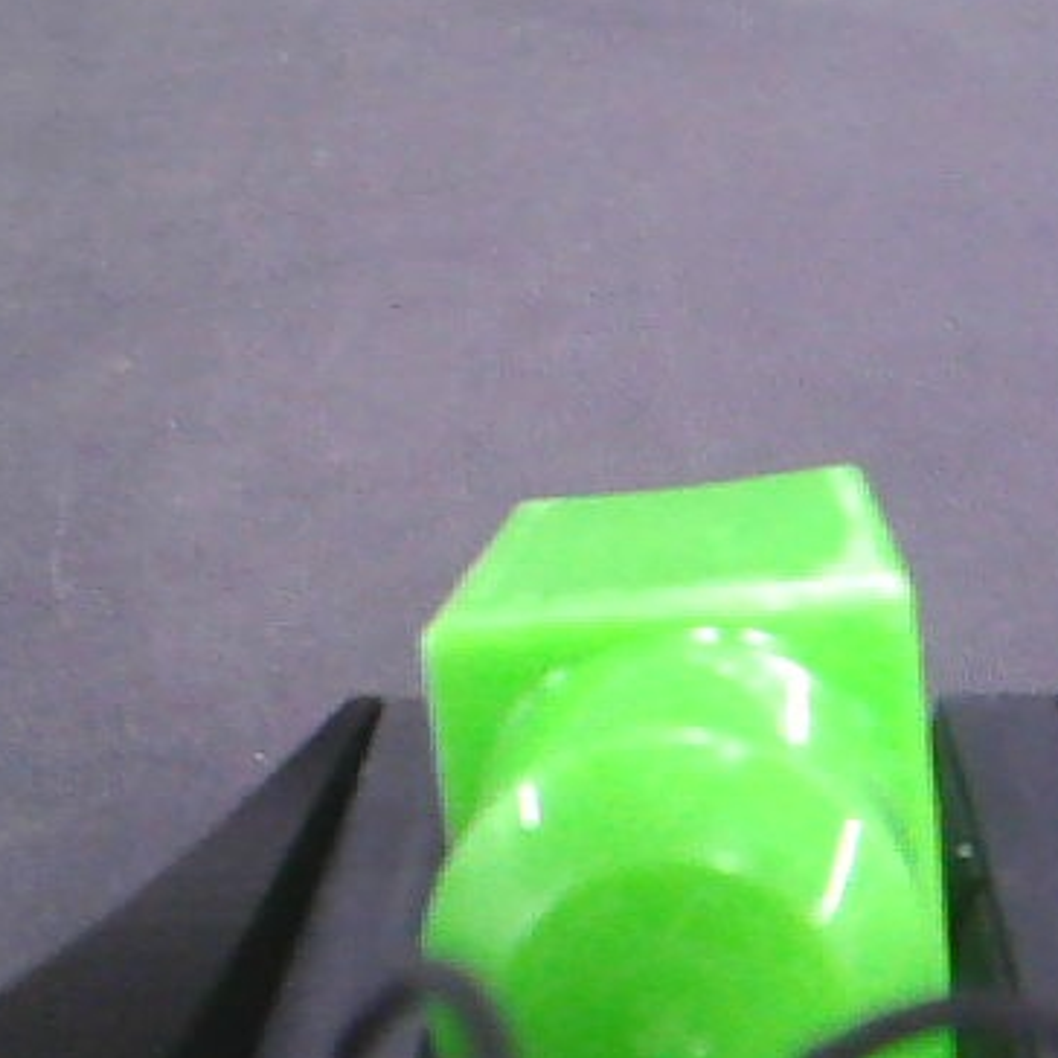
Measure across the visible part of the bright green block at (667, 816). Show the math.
True size ≈ 3.1 cm
Edge pixels: (451, 835), (932, 793)
Size in pixels = sqrt((932 - 451)^2 + (835 - 793)^2) = 483 px
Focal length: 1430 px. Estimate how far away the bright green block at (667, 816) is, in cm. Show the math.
Distance from the camera = focal length * true size / size in pixels = 1430 * 3.1 / 483 = 9.2 cm
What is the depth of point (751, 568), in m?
0.102
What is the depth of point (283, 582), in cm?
48.7
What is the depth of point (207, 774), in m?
0.444
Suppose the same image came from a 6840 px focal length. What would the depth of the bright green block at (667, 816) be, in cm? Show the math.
Distance from the camera = focal length * true size / size in pixels = 6840 * 3.1 / 483 = 43.9 cm
